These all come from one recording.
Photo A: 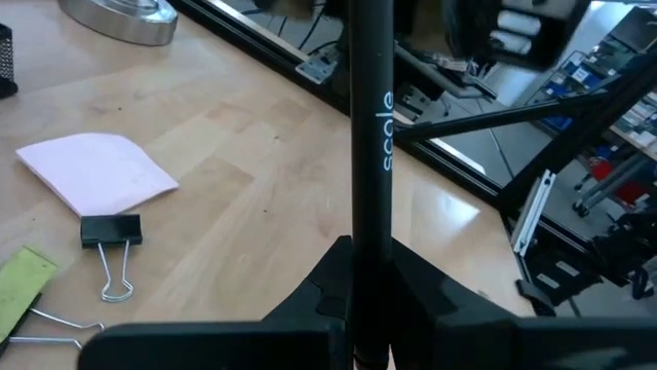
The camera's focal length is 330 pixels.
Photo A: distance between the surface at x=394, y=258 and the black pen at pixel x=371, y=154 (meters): 0.027
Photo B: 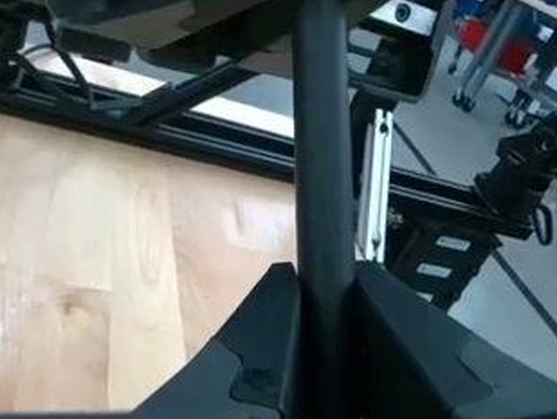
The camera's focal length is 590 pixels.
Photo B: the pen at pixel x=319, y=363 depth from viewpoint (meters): 0.092
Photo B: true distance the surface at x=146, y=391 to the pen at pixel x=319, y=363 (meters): 0.260
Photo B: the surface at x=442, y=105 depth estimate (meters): 4.188
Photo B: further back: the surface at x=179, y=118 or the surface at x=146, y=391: surface at x=179, y=118
